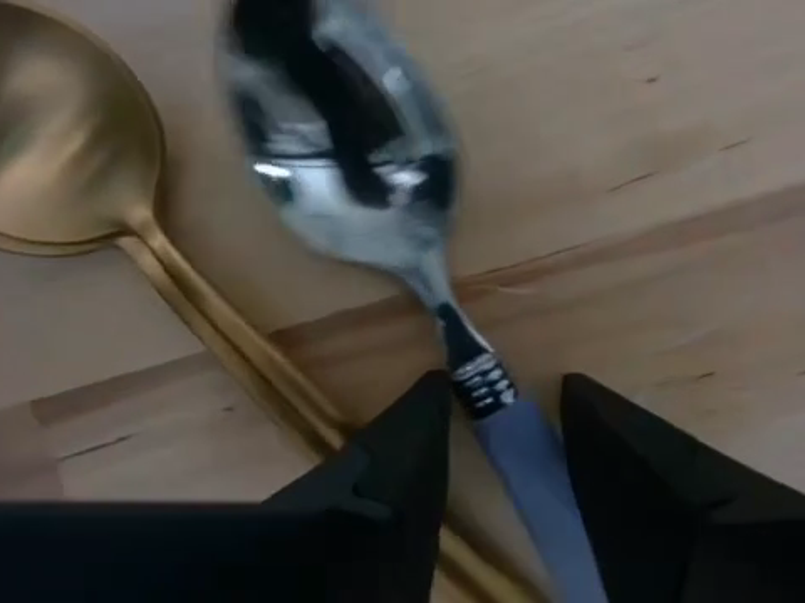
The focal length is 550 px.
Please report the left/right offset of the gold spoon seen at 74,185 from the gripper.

Measured sideways from the fingers, the position of the gold spoon seen at 74,185 is 7.6 centimetres to the left.

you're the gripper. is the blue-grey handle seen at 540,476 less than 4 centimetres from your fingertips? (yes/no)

yes

